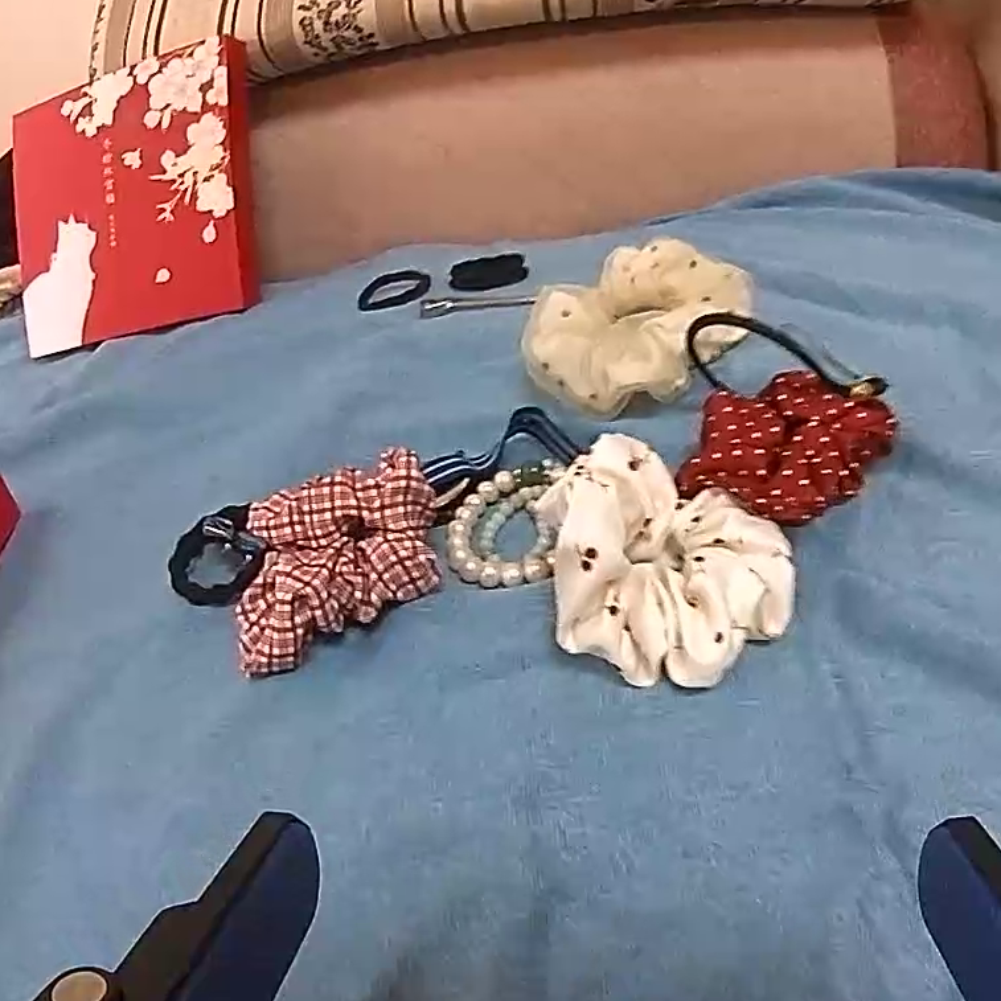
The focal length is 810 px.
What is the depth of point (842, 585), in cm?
27.7
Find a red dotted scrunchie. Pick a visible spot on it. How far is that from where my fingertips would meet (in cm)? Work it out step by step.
Where the fingertips would meet: at (626, 820), depth ≈ 12.9 cm
Red dotted scrunchie: at (798, 450), depth ≈ 29.1 cm
Ahead = object depth - fingertip depth = 29.1 - 12.9 = 16.2 cm
Right of the fingertips ≈ 6.5 cm
Down from the fingertips ≈ -9.0 cm
Total distance = √(ahead² + right² + down²) = √(16.2² + 6.5² + (-9.0)²) = 19.6 cm
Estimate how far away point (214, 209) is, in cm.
51.6
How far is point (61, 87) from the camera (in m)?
0.707
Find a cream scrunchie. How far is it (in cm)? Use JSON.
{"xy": [606, 341], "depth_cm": 36.8}
